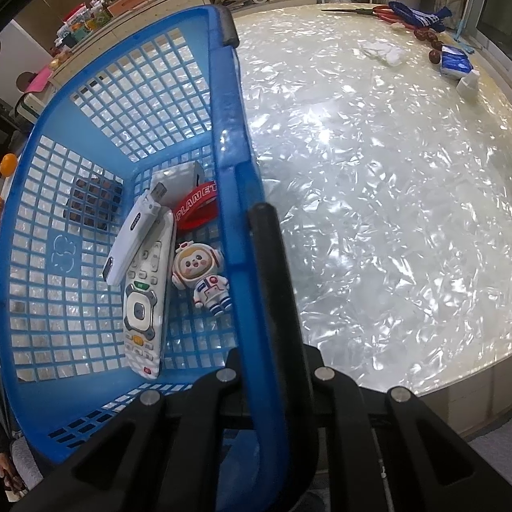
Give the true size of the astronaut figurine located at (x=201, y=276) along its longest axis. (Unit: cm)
About 5.1 cm.
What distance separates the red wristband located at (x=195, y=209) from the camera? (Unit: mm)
About 188 mm.
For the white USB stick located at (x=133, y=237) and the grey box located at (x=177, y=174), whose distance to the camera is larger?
The grey box.
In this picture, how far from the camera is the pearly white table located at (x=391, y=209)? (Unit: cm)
About 18.7 cm.
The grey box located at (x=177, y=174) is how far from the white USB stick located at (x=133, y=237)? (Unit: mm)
About 69 mm.
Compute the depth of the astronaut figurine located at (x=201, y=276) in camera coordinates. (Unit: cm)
About 17.4 cm.
